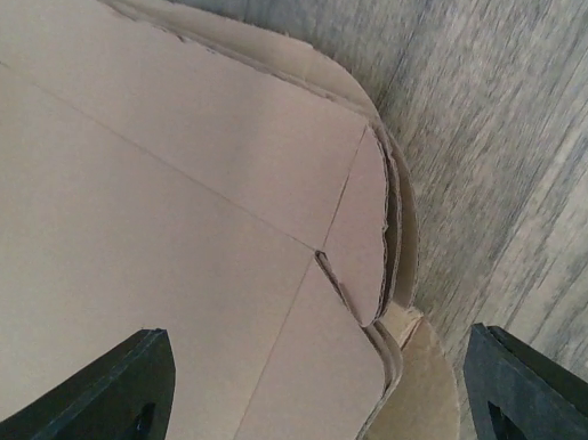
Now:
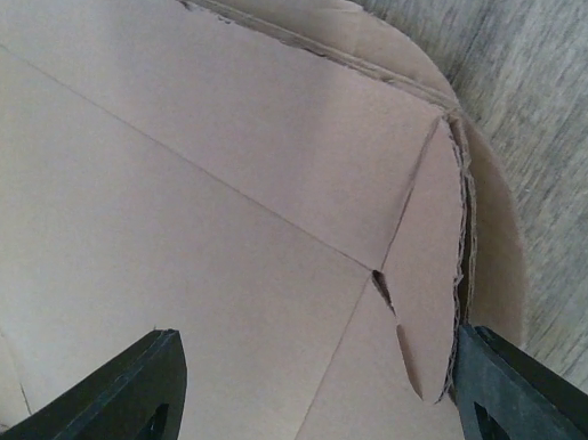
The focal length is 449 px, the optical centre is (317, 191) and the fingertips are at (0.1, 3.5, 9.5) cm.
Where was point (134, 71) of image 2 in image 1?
[129, 89]
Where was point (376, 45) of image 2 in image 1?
[321, 73]
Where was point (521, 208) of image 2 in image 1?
[430, 198]
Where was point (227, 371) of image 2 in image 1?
[191, 349]
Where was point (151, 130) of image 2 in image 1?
[137, 139]
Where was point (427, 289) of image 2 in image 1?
[361, 243]
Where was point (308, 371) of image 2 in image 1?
[261, 340]
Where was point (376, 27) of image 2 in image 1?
[322, 61]
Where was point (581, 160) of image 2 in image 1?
[468, 160]
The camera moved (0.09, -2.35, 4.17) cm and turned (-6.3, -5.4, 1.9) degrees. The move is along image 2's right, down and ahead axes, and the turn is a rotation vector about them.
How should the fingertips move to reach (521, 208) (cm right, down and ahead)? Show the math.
In image 1: (430, 198)
Lens distortion: small
Corrected for the turn = (430, 198) rotated by (6.3, 5.4, -1.9) degrees = (476, 143)
Shift in y = 143 - 208 = -65 px
Pixels from centre = 143 - 191 = -48 px
Depth = (focal length * move down - pixels from centre * move ahead) / shift = (449 * (-2.35) - (-48) * 4.17) / (-65) = (-1055.15 - (-200.16)) / (-65) = -854.99 / (-65) = 13.2 cm
Right of the camera = (x - centre x) * depth / focal length = (521 - 317) * 13.2 / 449 = 6.0 cm
Down from the camera = (y - centre y) * depth / focal length = (208 - 191) * 13.2 / 449 = 0.5 cm
Offset = (right, down, depth) - fingertips = (6.0, 0.5, 13.2) - (0.1, 3.5, 9.5) = (5.9, -3.0, 3.7) cm
Between the fingers? no
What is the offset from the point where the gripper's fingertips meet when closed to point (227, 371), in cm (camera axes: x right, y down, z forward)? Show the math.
In image 1: (191, 349)
Lens distortion: small
Corrected for the turn = (191, 349) rotated by (6.3, 5.4, -1.9) degrees = (243, 296)
Shift in y = 296 - 371 = -75 px
Pixels from centre = 296 - 191 = 105 px
Depth = (focal length * move down - pixels from centre * move ahead) / shift = (449 * (-2.35) - 105 * 4.17) / (-75) = (-1055.15 - 437.85) / (-75) = -1493 / (-75) = 19.9 cm
Right of the camera = (x - centre x) * depth / focal length = (227 - 317) * 19.9 / 449 = -4.0 cm
Down from the camera = (y - centre y) * depth / focal length = (371 - 191) * 19.9 / 449 = 8.0 cm
Offset = (right, down, depth) - fingertips = (-4.0, 8.0, 19.9) - (0.1, 3.5, 9.5) = (-4.1, 4.5, 10.4) cm
Between the fingers? no
